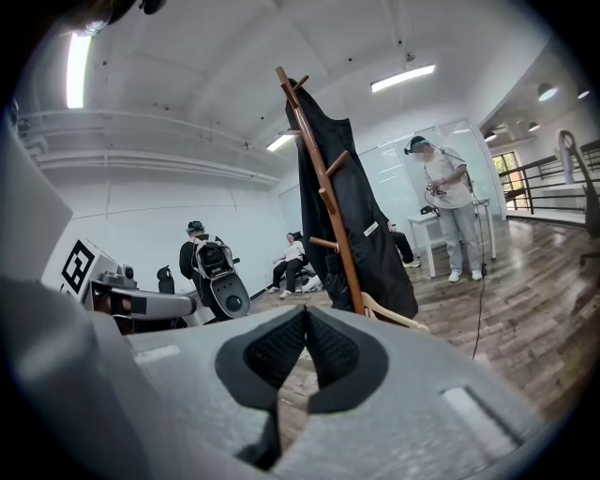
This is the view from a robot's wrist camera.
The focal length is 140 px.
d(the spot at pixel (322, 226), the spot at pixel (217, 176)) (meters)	3.59
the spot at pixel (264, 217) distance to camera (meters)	3.89
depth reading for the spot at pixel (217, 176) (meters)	3.00
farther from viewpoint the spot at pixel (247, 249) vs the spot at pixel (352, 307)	spot at pixel (247, 249)
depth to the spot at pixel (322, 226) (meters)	0.49
